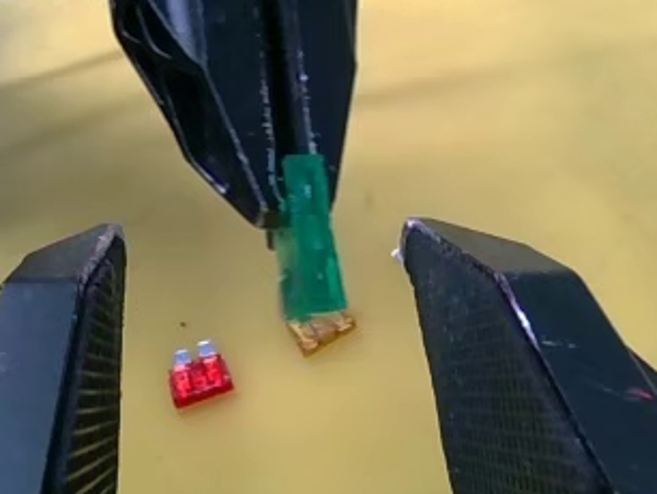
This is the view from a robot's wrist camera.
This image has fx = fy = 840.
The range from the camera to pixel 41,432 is 61 millimetres.
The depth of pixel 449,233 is 97 millimetres.
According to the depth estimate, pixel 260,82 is 104 millimetres from the camera.
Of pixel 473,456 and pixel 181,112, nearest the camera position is pixel 473,456.
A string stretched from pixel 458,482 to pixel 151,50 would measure 67 millimetres.
